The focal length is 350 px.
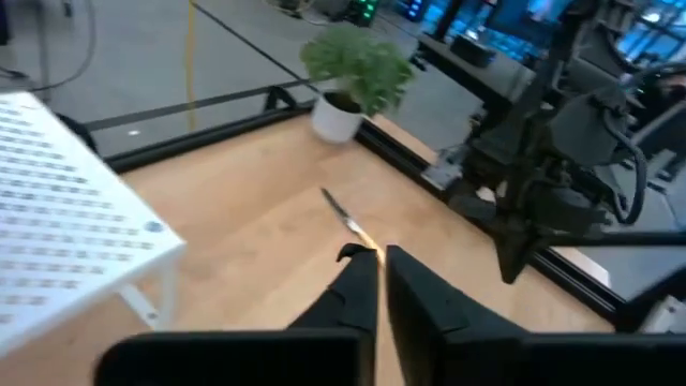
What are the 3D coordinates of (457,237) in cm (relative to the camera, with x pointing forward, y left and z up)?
(63.7, -20.5, -7.6)

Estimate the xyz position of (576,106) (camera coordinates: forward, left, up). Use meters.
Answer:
(0.328, -0.220, 0.086)

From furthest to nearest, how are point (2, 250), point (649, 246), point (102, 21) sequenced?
point (102, 21) → point (649, 246) → point (2, 250)

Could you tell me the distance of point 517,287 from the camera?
59.8cm

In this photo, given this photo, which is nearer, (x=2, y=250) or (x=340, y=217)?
(x=2, y=250)

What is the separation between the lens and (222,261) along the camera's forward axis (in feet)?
1.372

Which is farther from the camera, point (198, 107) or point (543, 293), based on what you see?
point (198, 107)

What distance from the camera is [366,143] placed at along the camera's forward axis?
752mm

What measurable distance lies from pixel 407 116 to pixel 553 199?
2.745 meters

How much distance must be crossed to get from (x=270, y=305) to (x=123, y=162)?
0.895 feet

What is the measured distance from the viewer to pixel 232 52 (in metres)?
2.880

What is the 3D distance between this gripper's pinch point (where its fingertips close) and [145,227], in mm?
216

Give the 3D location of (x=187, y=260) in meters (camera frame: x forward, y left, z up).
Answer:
(0.402, 0.185, -0.074)

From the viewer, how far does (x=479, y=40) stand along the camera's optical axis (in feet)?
3.468

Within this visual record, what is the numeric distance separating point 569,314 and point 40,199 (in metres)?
0.731

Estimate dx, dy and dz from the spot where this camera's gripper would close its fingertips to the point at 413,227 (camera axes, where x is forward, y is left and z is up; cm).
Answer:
(50.0, -10.8, -3.6)

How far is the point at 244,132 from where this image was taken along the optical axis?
62.1 cm

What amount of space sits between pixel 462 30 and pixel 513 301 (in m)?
0.886

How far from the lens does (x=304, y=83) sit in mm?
2983

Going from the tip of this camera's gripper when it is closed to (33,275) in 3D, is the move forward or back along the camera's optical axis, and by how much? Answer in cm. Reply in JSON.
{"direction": "forward", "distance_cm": 9.6}

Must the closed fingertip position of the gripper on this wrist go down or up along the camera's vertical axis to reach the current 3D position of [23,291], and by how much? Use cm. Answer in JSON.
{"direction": "down", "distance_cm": 3.5}

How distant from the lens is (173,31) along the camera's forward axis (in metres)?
2.737

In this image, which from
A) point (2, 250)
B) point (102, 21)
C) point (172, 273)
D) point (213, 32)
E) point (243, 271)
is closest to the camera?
point (2, 250)

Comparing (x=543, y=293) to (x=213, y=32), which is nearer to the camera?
(x=543, y=293)

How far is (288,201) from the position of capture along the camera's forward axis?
0.540 metres

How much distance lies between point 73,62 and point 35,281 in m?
2.384

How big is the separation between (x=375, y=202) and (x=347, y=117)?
0.560 feet
